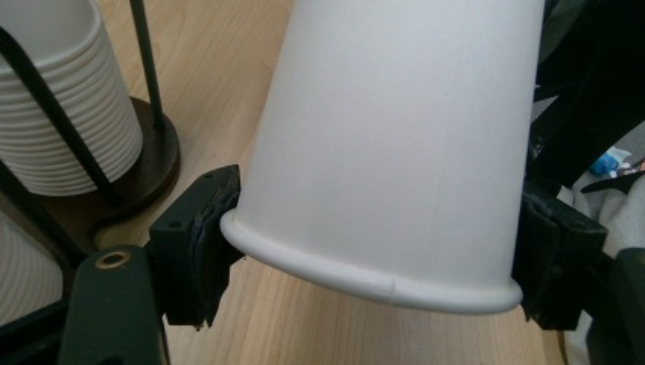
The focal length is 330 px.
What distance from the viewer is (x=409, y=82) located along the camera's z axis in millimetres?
59

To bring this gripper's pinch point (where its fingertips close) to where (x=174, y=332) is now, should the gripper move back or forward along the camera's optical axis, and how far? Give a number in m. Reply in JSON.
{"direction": "forward", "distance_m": 0.059}

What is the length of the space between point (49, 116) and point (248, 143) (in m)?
0.132

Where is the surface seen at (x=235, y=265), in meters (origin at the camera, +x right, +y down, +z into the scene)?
(-0.052, 0.049, 0.197)

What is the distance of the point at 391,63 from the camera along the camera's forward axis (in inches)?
2.34

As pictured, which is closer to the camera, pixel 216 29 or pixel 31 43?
pixel 31 43

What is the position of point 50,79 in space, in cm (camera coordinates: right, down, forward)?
(-11.5, -4.4, 13.9)

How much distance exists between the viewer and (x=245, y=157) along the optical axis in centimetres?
24.6

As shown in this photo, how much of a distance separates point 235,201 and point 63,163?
0.468 feet

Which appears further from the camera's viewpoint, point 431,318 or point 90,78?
point 431,318

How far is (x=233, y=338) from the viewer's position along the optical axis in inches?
6.87

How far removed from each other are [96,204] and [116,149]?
0.034m

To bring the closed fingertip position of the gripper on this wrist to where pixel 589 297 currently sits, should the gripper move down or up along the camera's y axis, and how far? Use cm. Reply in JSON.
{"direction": "down", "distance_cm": 2.0}

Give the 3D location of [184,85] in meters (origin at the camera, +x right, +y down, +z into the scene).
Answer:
(-0.116, -0.082, 0.277)

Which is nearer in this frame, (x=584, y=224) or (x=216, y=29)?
(x=584, y=224)

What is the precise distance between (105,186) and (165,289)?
14.0 centimetres

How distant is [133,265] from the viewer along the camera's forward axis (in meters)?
0.061

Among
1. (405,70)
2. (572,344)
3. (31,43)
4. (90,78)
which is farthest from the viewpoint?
(572,344)

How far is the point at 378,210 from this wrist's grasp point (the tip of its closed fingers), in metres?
0.054

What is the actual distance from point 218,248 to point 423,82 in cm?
5.7

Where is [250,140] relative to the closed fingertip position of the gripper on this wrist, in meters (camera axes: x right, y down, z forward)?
(-0.066, -0.035, 0.144)

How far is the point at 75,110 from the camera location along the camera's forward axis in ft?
0.510

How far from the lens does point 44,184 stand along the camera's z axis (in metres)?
0.178

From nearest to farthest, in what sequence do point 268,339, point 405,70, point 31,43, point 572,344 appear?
point 405,70
point 31,43
point 268,339
point 572,344

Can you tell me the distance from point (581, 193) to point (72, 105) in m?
0.388

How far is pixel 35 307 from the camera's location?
0.141 metres

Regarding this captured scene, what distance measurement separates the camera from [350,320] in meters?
0.192
